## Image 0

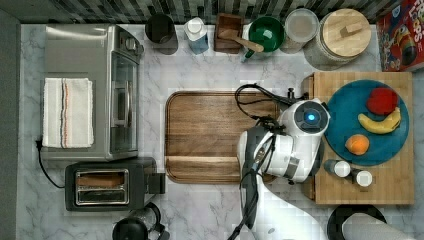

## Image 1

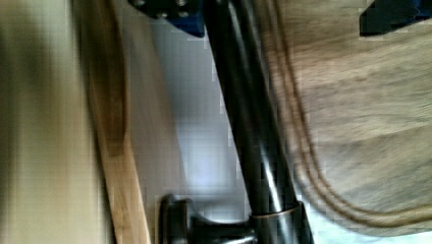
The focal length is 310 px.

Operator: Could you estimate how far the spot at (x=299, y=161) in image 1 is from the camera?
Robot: 8.2 inches
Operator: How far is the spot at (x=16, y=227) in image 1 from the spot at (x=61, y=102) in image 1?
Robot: 1.6 inches
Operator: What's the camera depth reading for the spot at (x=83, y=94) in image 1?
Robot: 4.0 inches
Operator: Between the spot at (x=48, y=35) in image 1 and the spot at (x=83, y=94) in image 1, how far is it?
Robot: 0.9 inches
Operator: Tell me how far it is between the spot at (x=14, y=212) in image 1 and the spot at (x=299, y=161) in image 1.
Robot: 6.3 inches
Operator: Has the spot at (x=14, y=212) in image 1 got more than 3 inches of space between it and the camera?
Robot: Yes
